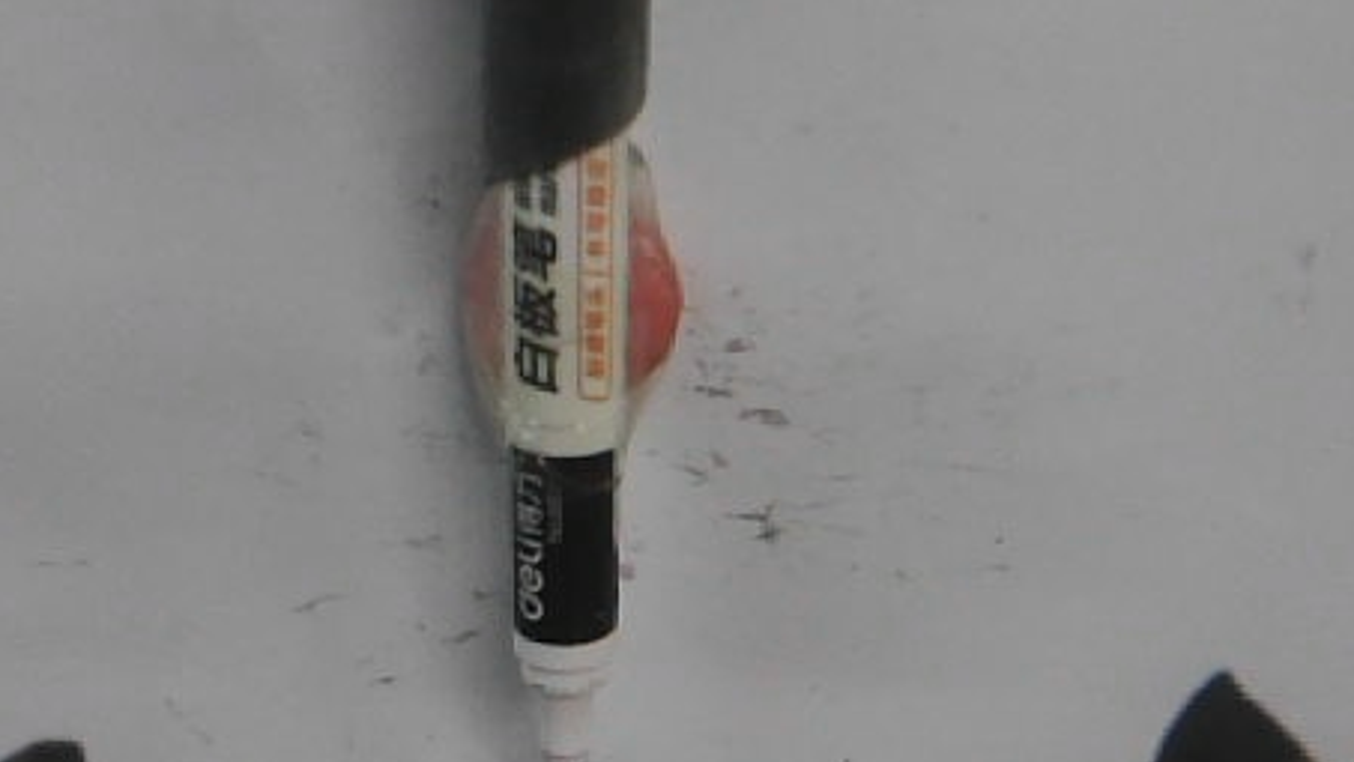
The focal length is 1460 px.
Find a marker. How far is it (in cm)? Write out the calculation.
Location: (572, 294)
Endpoints: (467, 339), (671, 339)
Size in pixels = 671 − 467 = 204 px
Actual size ≈ 2.7 cm
Distance from the camera = focal length × actual size ÷ size in pixels = 1460 × 2.7 ÷ 204 = 19.3 cm
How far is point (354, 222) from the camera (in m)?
0.20
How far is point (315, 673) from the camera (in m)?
0.23
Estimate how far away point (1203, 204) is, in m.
0.20
